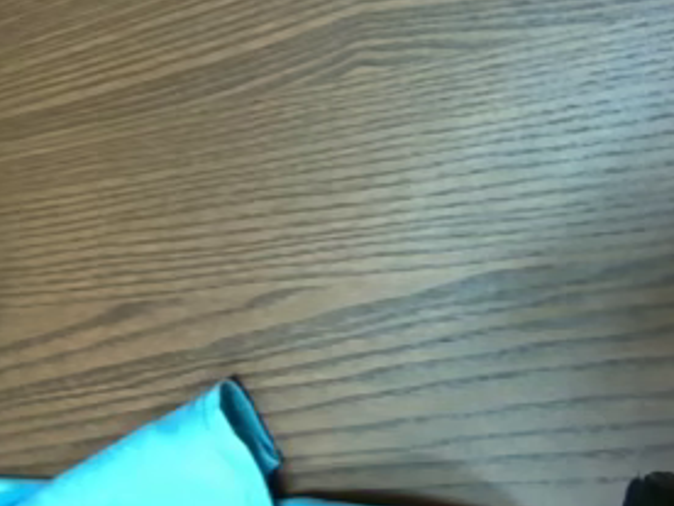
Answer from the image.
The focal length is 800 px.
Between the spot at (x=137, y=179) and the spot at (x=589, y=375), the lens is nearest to the spot at (x=589, y=375).
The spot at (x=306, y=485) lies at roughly 32.5 cm from the camera.
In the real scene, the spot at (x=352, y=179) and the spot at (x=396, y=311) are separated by 5.3 cm, point to point.
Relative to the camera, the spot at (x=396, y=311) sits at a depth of 30.7 cm.
